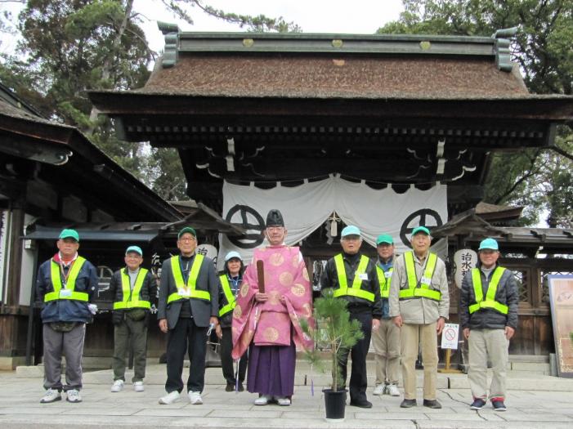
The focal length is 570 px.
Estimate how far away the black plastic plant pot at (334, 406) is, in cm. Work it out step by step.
Edges: (331, 388), (331, 420)
Real size ≈ 25.8 cm
Apparent size = 420 - 388 = 32 px
Distance = focal length · real size / apparent size = 570 · 25.8 / 32 = 459.6 cm
